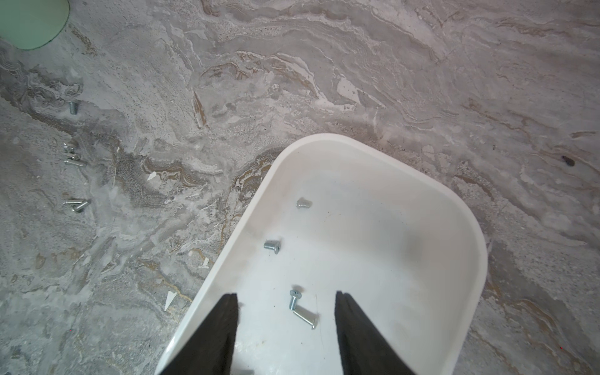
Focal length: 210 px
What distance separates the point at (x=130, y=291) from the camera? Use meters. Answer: 0.23 m
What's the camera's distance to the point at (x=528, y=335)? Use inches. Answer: 7 in
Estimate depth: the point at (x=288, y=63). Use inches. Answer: 11 in
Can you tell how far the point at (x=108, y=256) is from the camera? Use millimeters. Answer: 242 mm
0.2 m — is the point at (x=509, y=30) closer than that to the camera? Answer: no
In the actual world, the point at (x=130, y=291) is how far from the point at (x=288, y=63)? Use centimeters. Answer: 31 cm
